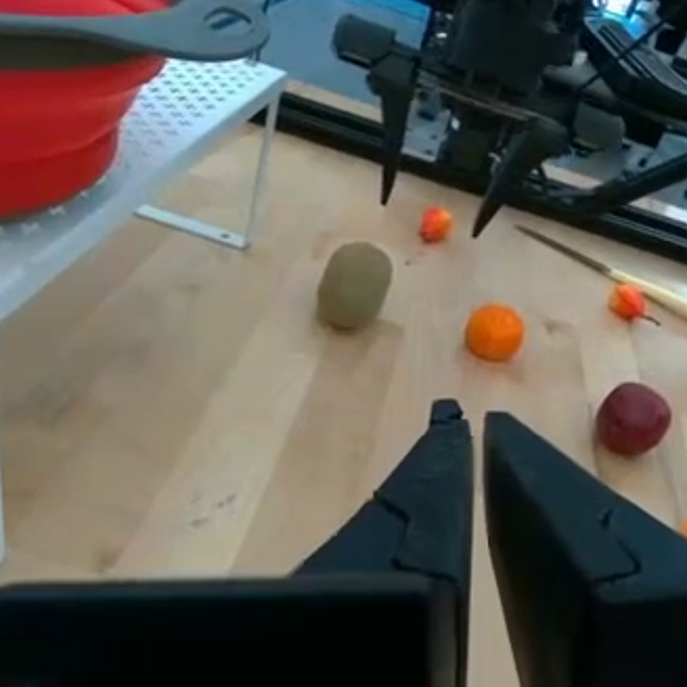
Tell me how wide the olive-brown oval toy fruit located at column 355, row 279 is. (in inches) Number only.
1.8

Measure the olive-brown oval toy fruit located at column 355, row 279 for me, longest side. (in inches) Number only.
2.6

